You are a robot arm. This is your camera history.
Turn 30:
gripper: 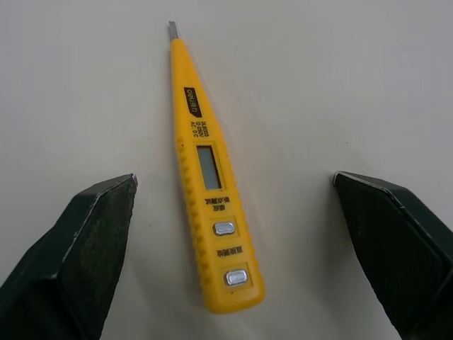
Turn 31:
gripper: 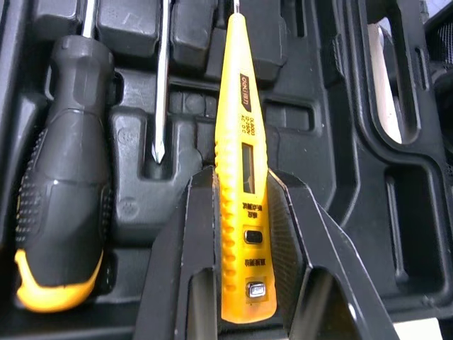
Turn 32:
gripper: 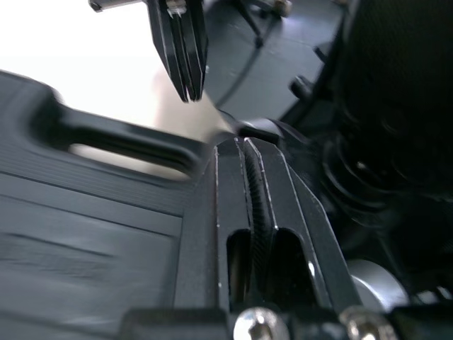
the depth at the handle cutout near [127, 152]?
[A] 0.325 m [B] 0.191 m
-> B
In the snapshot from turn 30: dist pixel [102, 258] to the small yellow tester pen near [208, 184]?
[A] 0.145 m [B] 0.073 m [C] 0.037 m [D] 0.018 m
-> C
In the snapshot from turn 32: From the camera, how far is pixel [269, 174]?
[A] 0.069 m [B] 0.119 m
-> A
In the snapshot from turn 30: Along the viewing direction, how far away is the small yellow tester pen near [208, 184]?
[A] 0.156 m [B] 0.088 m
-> B
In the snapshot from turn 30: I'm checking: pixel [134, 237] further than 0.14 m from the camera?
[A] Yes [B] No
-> B
